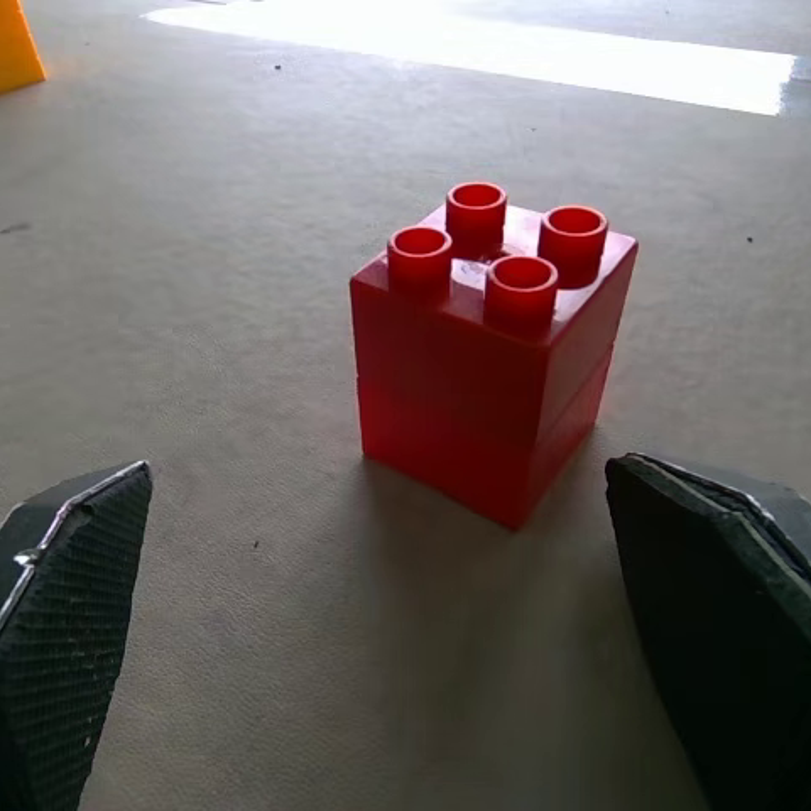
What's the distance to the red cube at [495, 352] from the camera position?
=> Approx. 9cm.
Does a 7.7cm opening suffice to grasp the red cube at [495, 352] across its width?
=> Yes.
